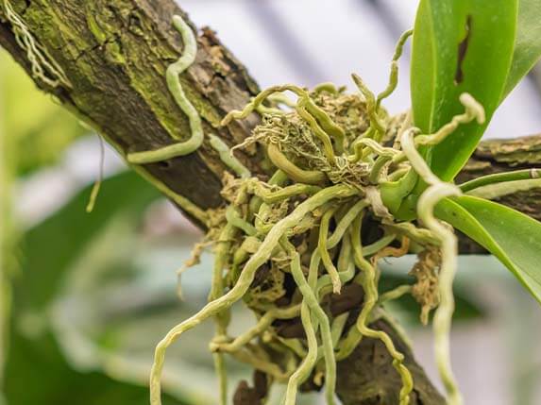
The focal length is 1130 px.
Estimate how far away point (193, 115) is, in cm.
56.9
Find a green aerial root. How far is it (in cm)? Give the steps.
Location: (180, 102)
Opposite edges: (167, 159), (186, 23)
Apparent size = sqrt((186 - 167)^2 + (159 - 23)^2) = 137 px
Physical size ≈ 7.0 cm
Depth = focal length * physical size / apparent size = 1130 * 7.0 / 137 = 57.7 cm
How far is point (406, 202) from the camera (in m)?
0.510
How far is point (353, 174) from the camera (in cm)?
52.3
